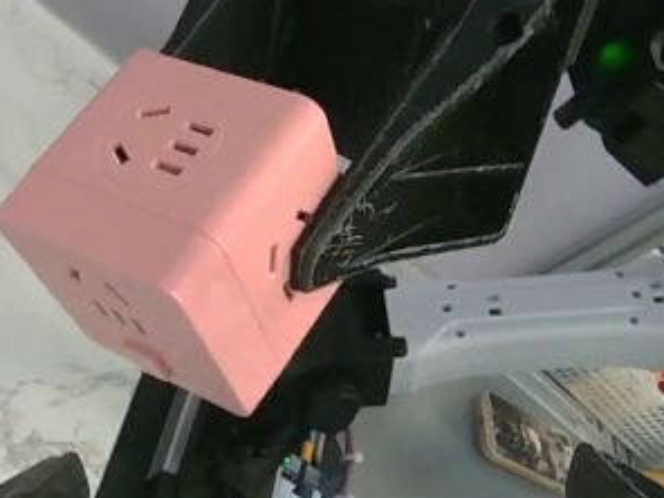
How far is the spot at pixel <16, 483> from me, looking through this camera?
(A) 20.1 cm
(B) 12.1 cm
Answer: B
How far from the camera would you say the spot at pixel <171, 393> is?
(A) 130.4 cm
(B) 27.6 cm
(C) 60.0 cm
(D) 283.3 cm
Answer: C
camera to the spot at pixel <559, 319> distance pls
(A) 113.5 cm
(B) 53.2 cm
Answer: B
